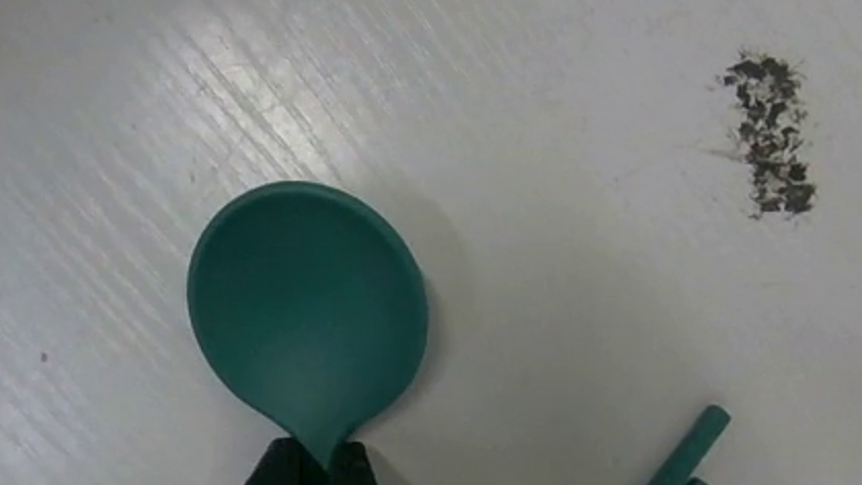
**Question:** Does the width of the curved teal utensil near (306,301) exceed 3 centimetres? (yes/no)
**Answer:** yes

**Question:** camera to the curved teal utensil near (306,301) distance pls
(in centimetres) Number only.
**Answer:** 13.9

